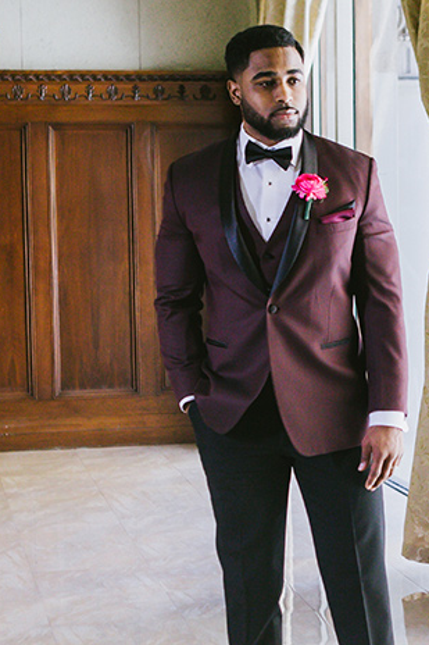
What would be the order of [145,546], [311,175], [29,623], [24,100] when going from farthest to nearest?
[24,100] → [145,546] → [29,623] → [311,175]

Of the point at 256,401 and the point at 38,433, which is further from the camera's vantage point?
the point at 38,433

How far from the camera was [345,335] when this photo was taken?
2.57 meters

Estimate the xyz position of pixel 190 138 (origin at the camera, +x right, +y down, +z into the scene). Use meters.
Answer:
(-0.14, -1.06, 7.04)

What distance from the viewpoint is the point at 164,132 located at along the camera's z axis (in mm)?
7009

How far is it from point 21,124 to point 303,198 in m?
4.61

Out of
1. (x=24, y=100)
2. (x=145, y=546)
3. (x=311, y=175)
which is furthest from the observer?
(x=24, y=100)

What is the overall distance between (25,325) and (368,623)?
15.2 ft

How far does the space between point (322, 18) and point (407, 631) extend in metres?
3.50

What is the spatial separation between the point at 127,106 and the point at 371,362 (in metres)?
4.65

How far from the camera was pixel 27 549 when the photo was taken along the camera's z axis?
4825 millimetres

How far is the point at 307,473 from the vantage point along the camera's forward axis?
2.57 m

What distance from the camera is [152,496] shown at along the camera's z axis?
571cm

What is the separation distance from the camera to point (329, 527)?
2.56m

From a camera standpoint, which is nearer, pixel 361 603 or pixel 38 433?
pixel 361 603

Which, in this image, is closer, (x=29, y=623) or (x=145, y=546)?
(x=29, y=623)

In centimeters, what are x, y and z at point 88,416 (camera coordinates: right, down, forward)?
(-73, 54, 701)

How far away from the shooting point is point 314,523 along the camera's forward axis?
260 centimetres

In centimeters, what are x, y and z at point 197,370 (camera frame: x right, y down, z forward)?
(-4, 11, 268)

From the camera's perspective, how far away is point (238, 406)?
8.32ft

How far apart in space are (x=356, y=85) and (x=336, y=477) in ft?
13.7

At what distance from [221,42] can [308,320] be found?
4824mm

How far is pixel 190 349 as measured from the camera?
2699mm
